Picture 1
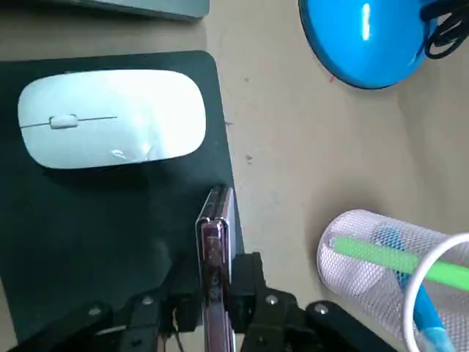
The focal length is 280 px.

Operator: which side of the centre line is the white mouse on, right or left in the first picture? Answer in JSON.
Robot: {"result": "left"}
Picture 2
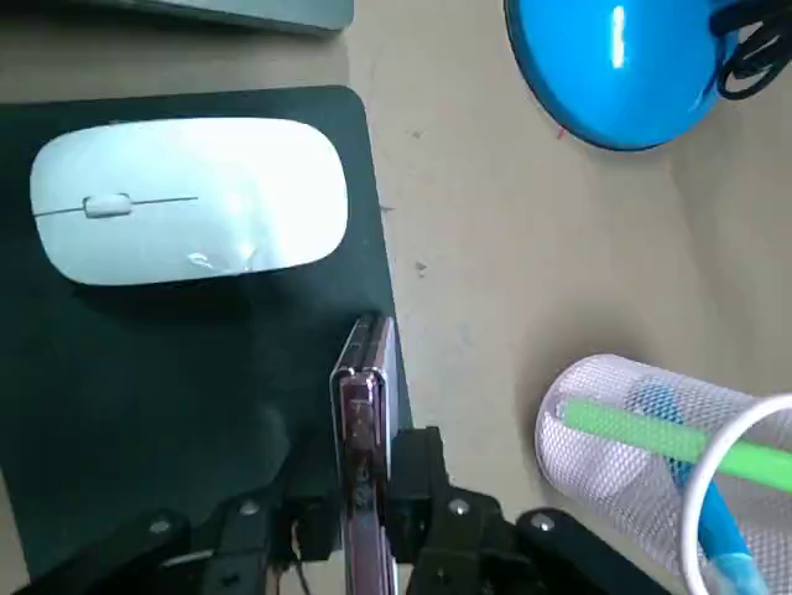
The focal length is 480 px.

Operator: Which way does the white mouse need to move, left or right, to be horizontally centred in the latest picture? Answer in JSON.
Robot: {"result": "right"}
